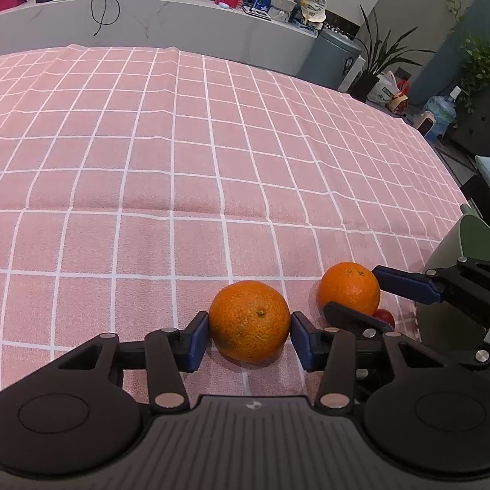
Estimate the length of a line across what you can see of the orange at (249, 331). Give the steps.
Physical size ≈ 4.4 cm
Edges: (249, 280), (249, 363)
Apparent size = 363 − 280 = 83 px
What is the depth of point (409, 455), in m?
0.038
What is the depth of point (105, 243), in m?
0.170
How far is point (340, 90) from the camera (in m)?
1.618
